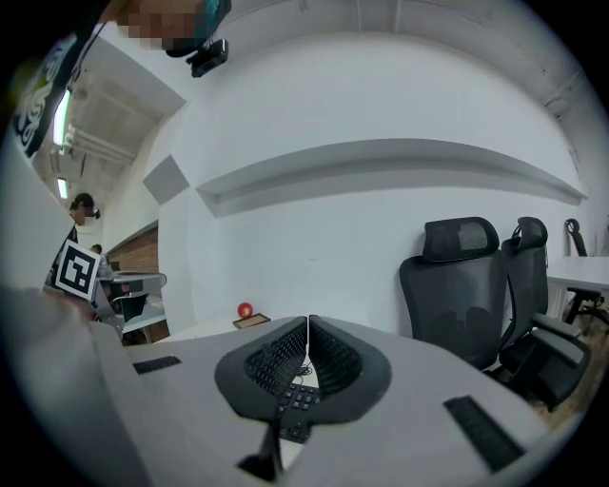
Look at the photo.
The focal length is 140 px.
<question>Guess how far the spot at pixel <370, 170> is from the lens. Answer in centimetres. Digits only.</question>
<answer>72.2</answer>
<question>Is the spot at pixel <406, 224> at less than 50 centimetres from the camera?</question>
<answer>No.</answer>
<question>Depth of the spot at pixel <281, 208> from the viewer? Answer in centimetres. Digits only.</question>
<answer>82.8</answer>
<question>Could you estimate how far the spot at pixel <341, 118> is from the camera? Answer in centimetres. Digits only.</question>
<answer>56.4</answer>
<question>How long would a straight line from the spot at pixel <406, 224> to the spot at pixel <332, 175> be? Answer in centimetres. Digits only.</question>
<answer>48.8</answer>
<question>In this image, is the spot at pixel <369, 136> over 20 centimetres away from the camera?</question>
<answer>Yes.</answer>
